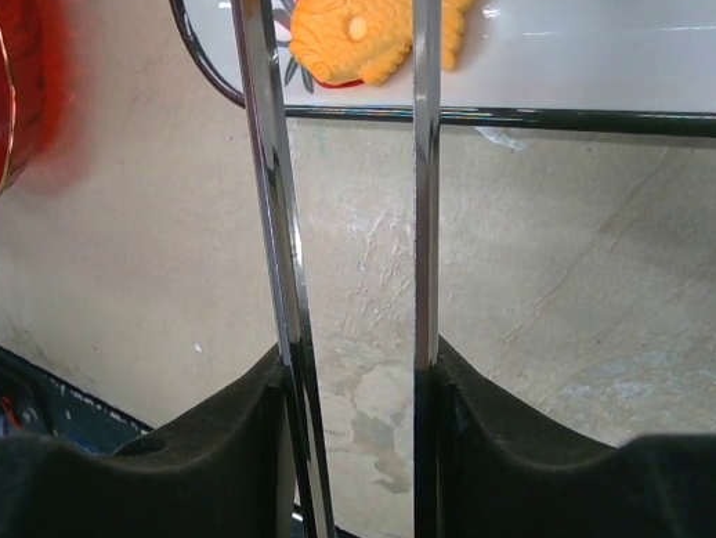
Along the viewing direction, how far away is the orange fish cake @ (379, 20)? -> Around 15.9 cm.
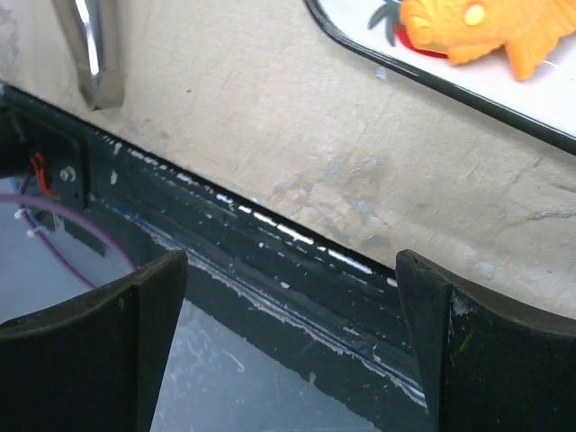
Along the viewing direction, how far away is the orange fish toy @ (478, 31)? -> Around 12.6 cm.
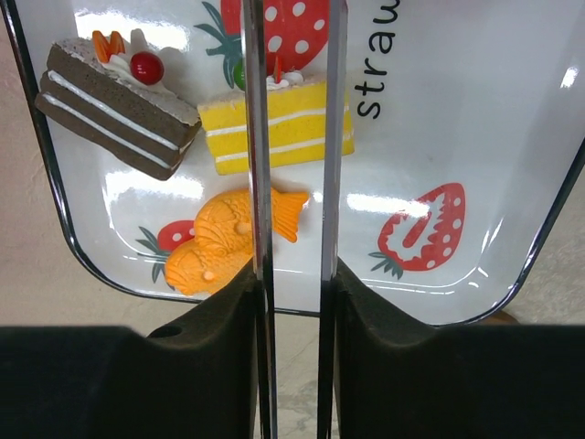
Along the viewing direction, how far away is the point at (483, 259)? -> Around 21.1 cm.
